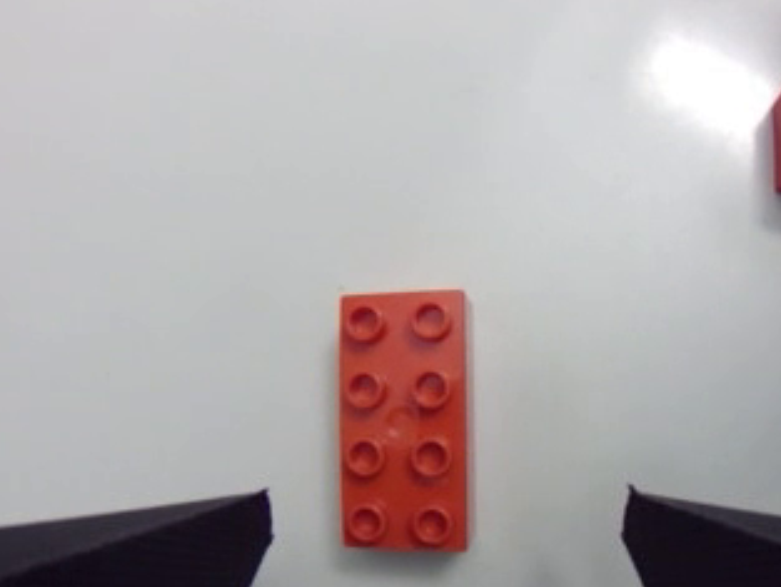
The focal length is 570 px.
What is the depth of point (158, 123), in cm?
17.6
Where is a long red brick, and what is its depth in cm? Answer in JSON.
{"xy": [402, 420], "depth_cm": 13.3}
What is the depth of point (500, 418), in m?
0.15
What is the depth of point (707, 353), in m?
0.14
